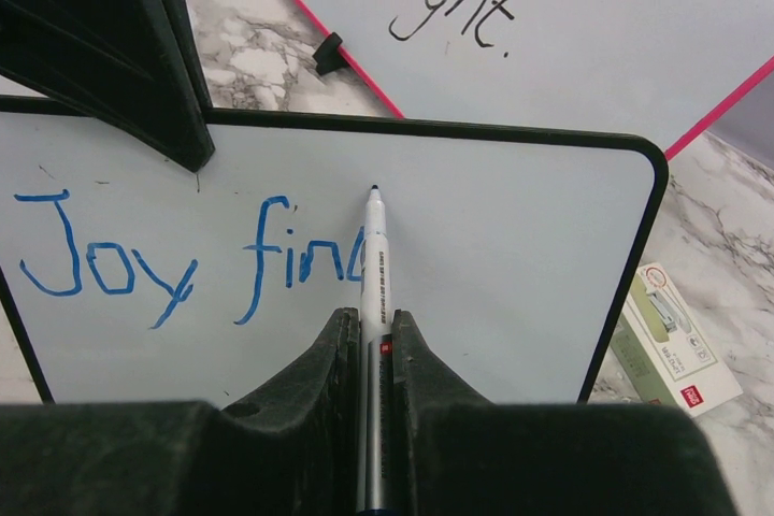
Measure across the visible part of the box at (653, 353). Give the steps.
Real size ≈ 6.1 cm
Endpoints: (626, 371), (698, 325)
Size in pixels = √((698 − 626)² + (371 − 325)²) = 85 px
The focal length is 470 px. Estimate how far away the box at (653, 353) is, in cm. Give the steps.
Distance = focal length × real size / size in pixels = 470 × 6.1 / 85 = 33.7 cm
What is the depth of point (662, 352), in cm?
33.1
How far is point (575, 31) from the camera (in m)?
0.32
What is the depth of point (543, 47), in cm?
33.3
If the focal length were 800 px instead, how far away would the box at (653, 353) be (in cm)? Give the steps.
Distance = focal length × real size / size in pixels = 800 × 6.1 / 85 = 57.4 cm
